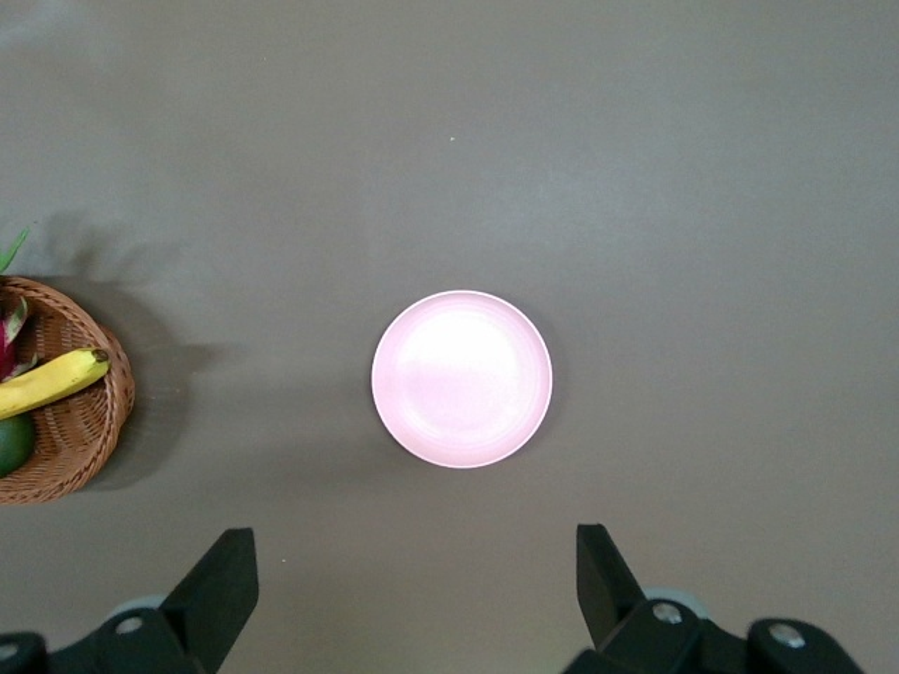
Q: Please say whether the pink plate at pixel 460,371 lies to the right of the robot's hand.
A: yep
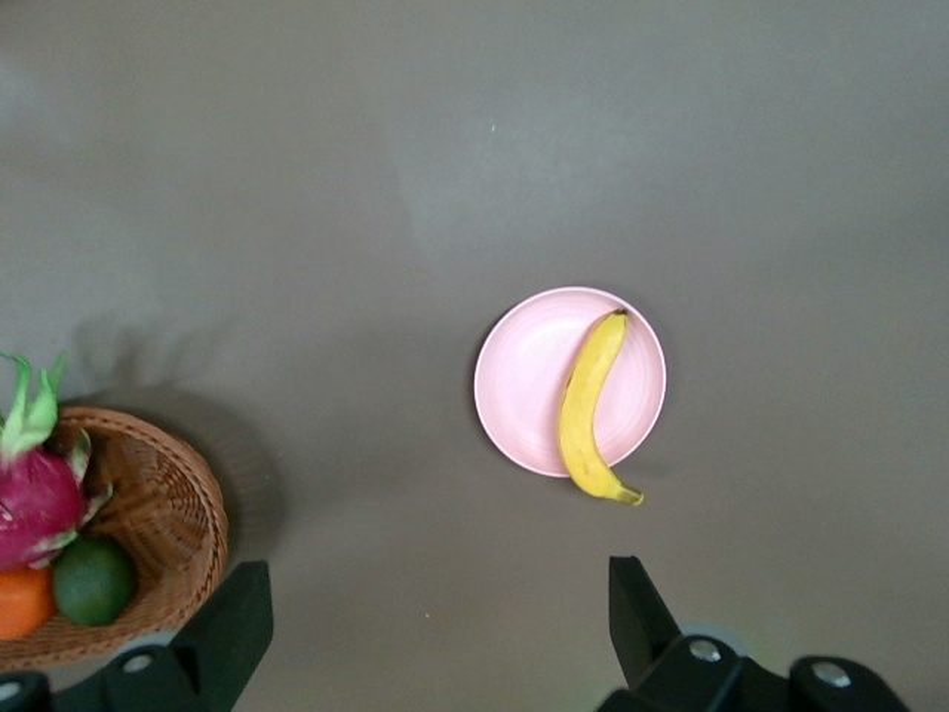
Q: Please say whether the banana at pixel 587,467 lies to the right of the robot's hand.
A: yep
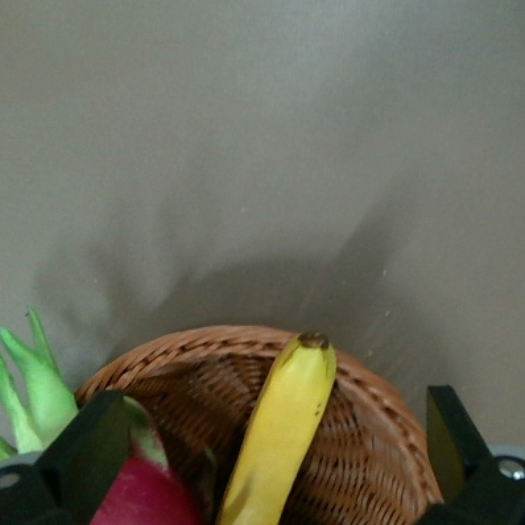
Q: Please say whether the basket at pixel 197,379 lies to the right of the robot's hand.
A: nope
